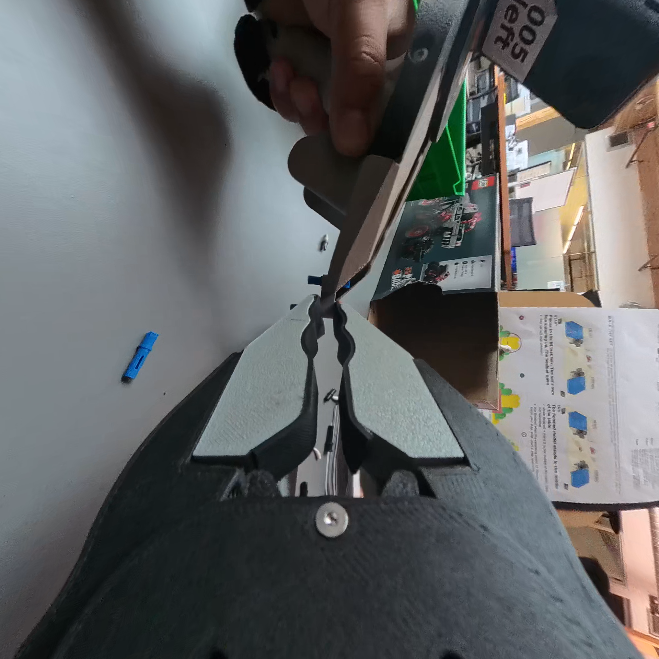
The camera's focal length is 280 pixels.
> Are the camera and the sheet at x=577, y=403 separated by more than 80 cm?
no
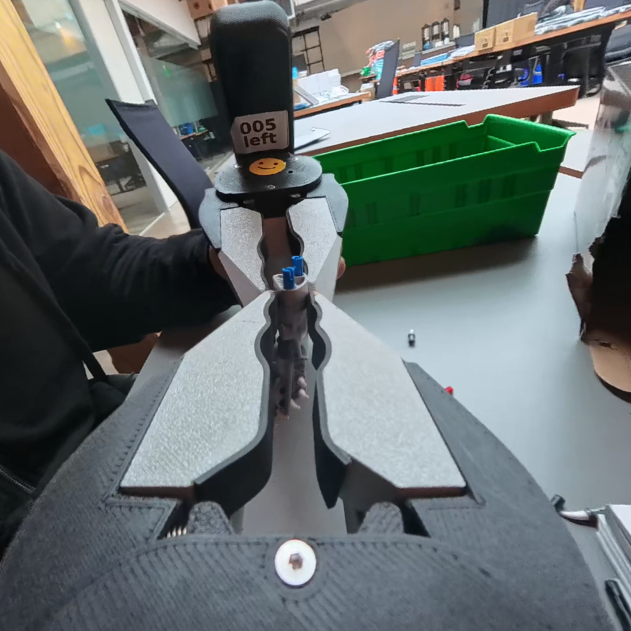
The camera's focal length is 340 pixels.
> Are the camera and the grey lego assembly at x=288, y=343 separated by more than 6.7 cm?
yes
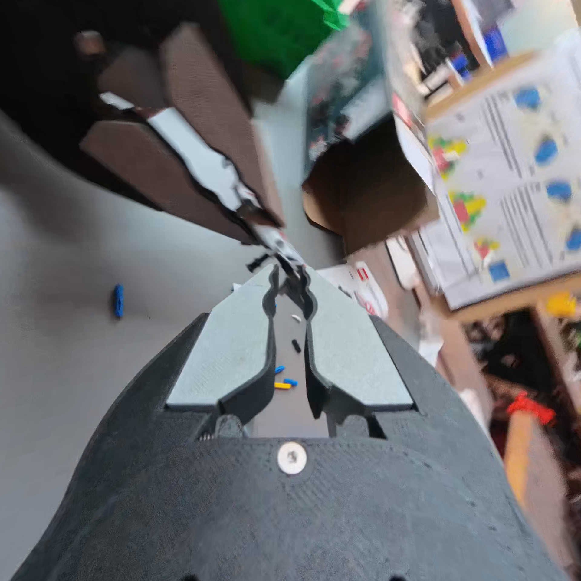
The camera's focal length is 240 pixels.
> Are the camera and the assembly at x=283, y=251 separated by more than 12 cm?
yes
